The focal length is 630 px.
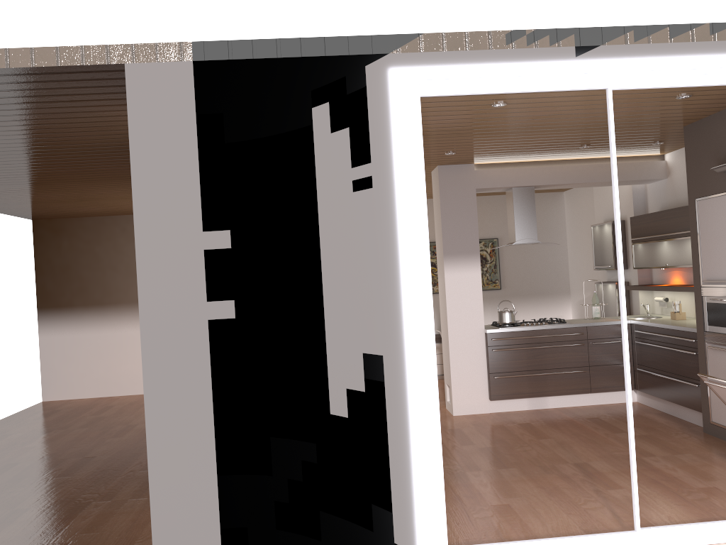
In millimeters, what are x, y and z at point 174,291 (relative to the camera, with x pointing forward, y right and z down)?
(3200, -958, 96)

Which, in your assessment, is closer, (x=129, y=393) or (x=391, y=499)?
(x=391, y=499)

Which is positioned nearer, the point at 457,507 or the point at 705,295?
the point at 457,507

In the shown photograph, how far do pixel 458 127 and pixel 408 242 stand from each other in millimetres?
2110

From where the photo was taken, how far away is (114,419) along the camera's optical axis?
7668mm

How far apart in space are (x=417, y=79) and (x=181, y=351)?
1863 millimetres

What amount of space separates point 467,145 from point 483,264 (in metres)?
4.19

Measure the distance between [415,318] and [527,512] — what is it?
1.63m

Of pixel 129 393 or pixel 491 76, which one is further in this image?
pixel 129 393

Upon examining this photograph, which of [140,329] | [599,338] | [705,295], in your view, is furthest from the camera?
[599,338]

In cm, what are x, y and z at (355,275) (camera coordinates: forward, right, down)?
(326, -4, 2)

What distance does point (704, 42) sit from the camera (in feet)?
11.1

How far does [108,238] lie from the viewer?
9426 millimetres

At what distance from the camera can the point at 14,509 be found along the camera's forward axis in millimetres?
4604

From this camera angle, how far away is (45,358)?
9346 millimetres

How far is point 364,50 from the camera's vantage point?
328cm

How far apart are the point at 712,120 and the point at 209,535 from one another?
488 centimetres

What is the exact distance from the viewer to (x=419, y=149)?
3320 millimetres

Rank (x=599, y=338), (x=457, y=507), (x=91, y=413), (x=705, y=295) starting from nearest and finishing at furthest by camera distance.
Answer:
(x=457, y=507) → (x=705, y=295) → (x=599, y=338) → (x=91, y=413)

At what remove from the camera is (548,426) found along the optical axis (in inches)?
238

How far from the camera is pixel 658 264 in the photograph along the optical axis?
667cm

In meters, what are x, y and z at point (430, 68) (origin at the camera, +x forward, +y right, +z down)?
(3.30, 0.36, -1.07)

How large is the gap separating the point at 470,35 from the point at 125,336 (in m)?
7.69
